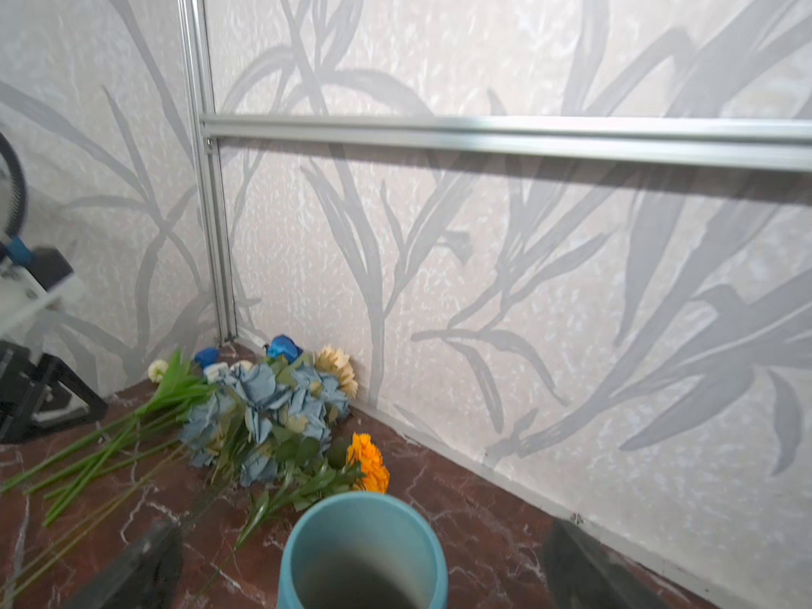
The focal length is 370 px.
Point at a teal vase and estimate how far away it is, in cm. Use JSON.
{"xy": [363, 583], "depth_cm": 20.7}
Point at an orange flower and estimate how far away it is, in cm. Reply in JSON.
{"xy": [363, 451], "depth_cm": 43.4}
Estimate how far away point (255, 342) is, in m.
0.81
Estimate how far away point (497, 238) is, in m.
0.44
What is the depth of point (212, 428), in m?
0.47
